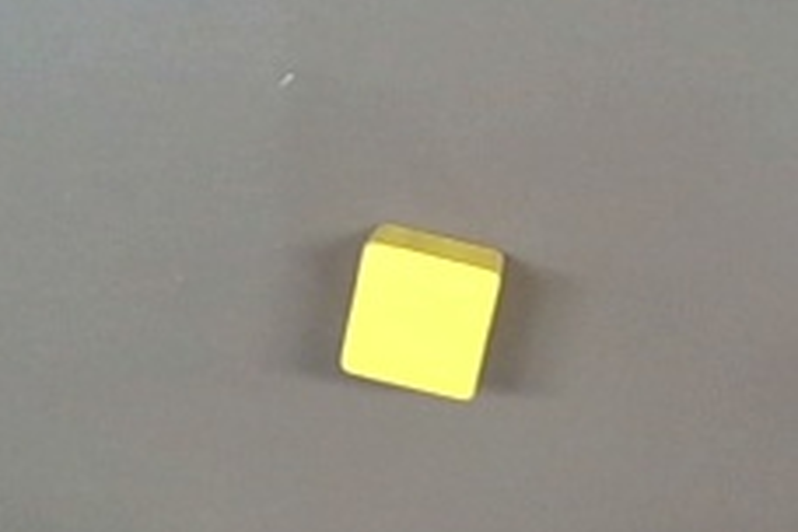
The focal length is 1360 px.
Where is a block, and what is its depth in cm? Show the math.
Location: (428, 292)
Edge pixels: (356, 297), (489, 327)
Apparent size = √((489 − 356)² + (327 − 297)²) = 136 px
True size ≈ 4.9 cm
Depth = focal length × true size / apparent size = 1360 × 4.9 / 136 = 49.0 cm
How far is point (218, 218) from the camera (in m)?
0.53
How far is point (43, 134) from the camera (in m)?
0.52
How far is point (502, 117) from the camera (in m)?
0.52
